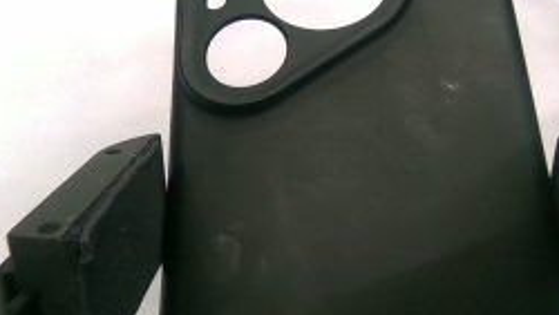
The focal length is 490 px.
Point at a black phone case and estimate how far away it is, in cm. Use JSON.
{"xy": [367, 298], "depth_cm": 8.3}
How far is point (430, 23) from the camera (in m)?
0.10
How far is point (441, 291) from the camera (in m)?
0.08
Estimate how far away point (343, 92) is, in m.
0.10
